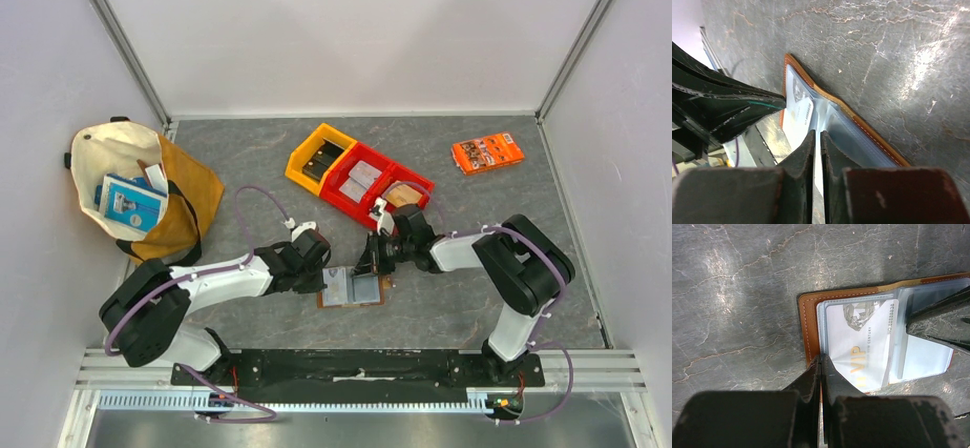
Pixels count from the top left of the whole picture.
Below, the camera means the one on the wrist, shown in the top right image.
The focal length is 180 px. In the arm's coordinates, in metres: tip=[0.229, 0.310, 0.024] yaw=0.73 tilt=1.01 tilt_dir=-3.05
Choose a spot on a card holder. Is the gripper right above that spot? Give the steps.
Card holder: at (867, 129)
Where the gripper would land: (831, 128)
Gap right in the image ≈ 0.039 m
Gap up in the image ≈ 0.015 m
Image right, in the arm's axes = (cos(yaw), sin(yaw)) = (cos(0.73), sin(0.73)) = (0.745, 0.667)
Image up, in the arm's axes = (-sin(yaw), cos(yaw)) = (-0.667, 0.745)
Move = gap right · image right + gap up · image up = 0.039 · (0.745, 0.667) + 0.015 · (-0.667, 0.745) = (0.019, 0.037) m
Target = tip + move = (0.229, 0.310) + (0.019, 0.037) = (0.248, 0.347) m
Length of the move = √(0.019² + 0.037²) = 0.042 m
Lined up (within 0.02 m)? 0.042 ≥ 0.02, so no
